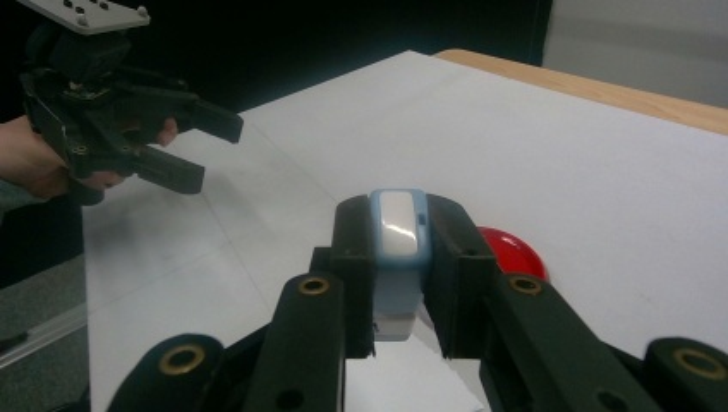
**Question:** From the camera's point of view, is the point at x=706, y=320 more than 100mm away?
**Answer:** Yes.

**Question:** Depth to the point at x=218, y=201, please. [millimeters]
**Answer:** About 349mm.

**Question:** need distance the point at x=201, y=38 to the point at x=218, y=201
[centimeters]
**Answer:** About 40.1cm.

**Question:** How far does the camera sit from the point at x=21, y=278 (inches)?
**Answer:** About 46.5in.

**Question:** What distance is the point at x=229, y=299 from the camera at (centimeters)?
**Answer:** About 25.6cm.

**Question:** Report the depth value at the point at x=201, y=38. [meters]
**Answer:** About 0.611m.

